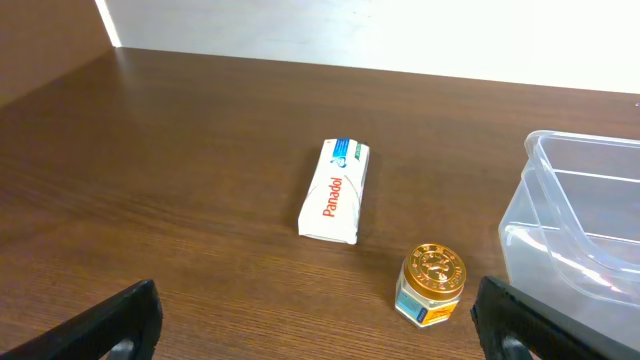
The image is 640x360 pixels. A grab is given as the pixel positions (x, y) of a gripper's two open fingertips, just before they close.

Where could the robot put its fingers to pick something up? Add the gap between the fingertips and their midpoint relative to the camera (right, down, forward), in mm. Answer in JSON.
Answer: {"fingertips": [[386, 269], [469, 313]], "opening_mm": 62, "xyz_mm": [76, 79, 233]}

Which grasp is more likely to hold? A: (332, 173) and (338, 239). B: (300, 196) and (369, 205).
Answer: B

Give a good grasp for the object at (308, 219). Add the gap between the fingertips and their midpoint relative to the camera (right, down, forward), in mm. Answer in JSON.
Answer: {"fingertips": [[303, 187], [371, 198]], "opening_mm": 70, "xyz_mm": [16, 12, 329]}

